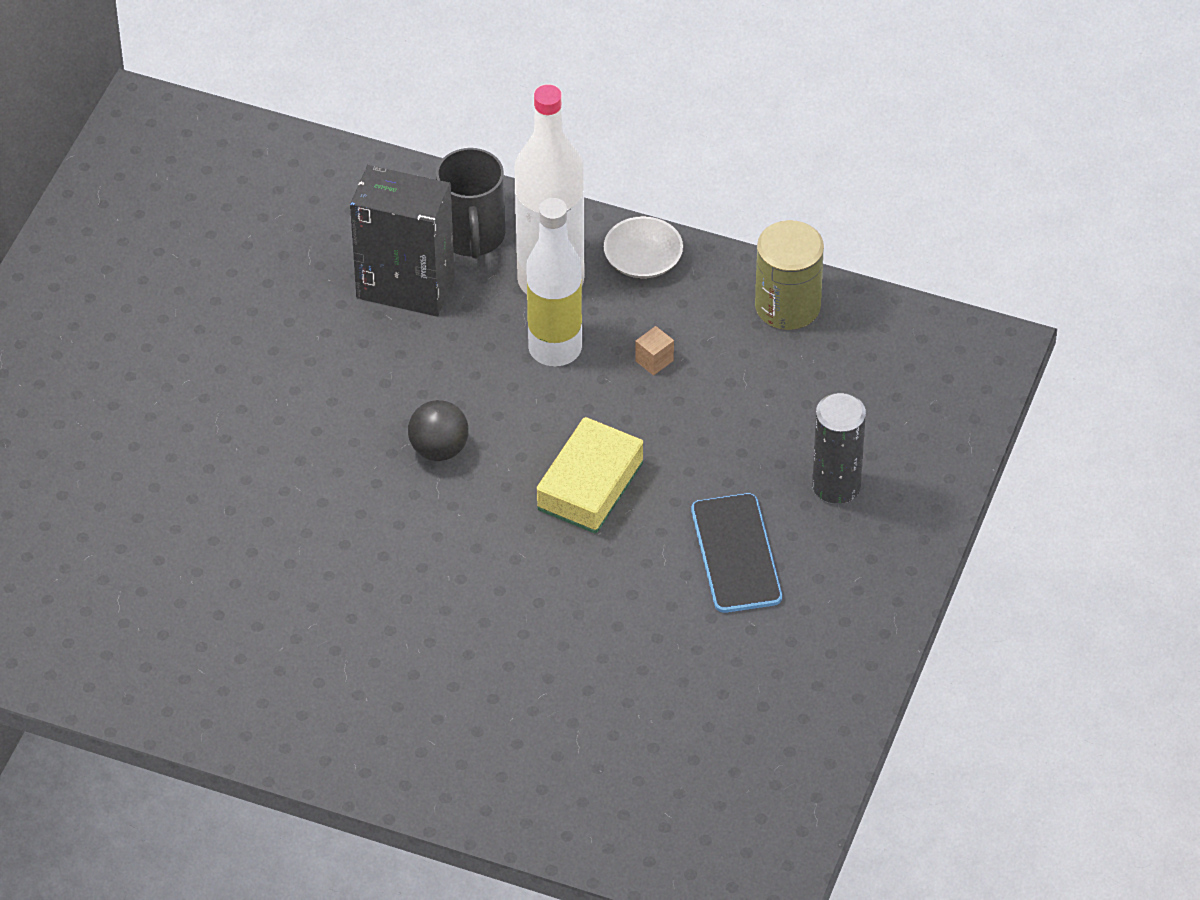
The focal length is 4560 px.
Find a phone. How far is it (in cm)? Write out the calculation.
Pixel: (736, 553)
Opposite edges: (704, 560), (768, 544)
Apparent size = √((768 - 704)² + (560 - 544)²) = 66 px
Physical size ≈ 7.2 cm
Depth = focal length × physical size / apparent size = 4560 × 7.2 / 66 = 497.5 cm
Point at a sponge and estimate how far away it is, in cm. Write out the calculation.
Pixel: (590, 475)
Opposite edges: (560, 519), (619, 431)
Apparent size = √((619 - 560)² + (519 - 431)²) = 106 px
Physical size ≈ 12.0 cm
Depth = focal length × physical size / apparent size = 4560 × 12.0 / 106 = 516.2 cm
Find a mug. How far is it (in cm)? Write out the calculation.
Pixel: (475, 200)
Opposite edges: (451, 204), (504, 202)
Apparent size = √((504 - 451)² + (204 - 202)²) = 53 px
Physical size ≈ 6.2 cm
Depth = focal length × physical size / apparent size = 4560 × 6.2 / 53 = 533.4 cm
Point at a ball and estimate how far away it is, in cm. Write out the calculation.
Pixel: (438, 430)
Opposite edges: (408, 430), (468, 430)
Apparent size = 468 - 408 = 60 px
Physical size ≈ 6.5 cm
Depth = focal length × physical size / apparent size = 4560 × 6.5 / 60 = 494.0 cm
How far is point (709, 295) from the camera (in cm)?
515.3
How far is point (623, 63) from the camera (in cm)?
643.2
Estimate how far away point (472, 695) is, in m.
4.80
